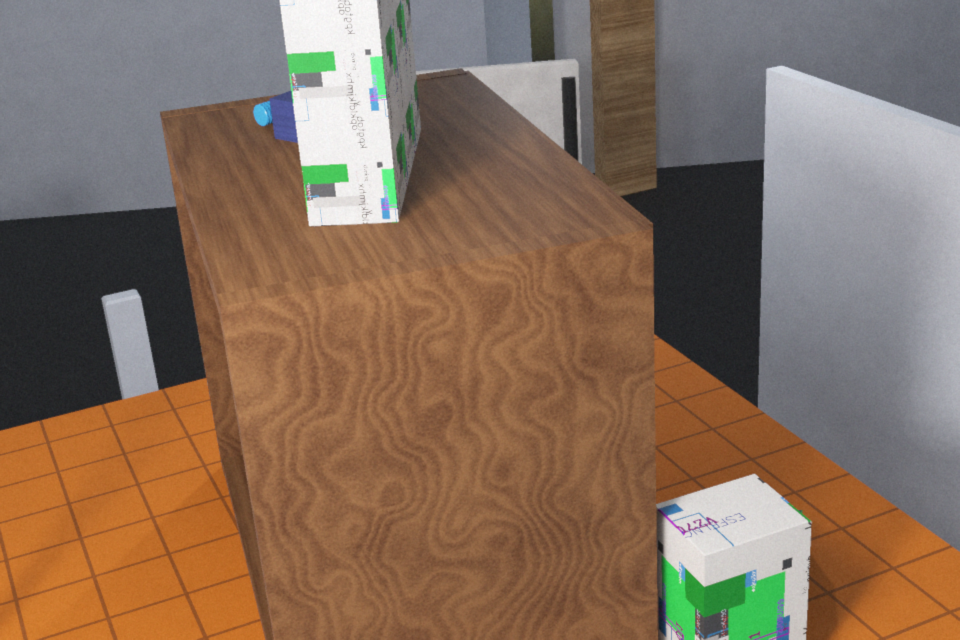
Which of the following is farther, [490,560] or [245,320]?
[490,560]

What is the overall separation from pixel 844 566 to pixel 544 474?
0.302 metres

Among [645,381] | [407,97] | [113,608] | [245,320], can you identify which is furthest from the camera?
[113,608]

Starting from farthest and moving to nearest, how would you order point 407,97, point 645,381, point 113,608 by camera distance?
point 113,608
point 407,97
point 645,381

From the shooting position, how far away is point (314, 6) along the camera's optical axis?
0.720 m

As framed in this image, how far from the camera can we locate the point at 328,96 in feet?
2.431

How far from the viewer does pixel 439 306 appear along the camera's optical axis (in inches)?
28.25

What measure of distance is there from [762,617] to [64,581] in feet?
1.708

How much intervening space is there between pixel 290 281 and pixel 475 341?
10.6 centimetres

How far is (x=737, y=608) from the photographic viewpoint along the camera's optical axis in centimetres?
81.9

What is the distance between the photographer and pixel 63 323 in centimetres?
369.5

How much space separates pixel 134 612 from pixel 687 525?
0.415m

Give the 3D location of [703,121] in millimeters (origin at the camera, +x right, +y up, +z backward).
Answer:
(742, 659, -4453)

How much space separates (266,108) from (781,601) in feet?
1.569

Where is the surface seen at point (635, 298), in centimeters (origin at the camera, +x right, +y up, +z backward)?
(8.7, 1.2, -75.1)

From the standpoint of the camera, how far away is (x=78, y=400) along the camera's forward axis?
10.757 ft

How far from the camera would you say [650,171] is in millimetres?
4303

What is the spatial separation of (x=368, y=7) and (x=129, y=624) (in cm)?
49.2

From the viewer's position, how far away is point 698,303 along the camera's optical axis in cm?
354.0

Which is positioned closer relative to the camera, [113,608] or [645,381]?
[645,381]

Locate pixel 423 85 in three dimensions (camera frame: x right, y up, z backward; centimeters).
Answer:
(-4.3, 18.0, -103.1)

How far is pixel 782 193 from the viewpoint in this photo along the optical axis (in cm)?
148.7
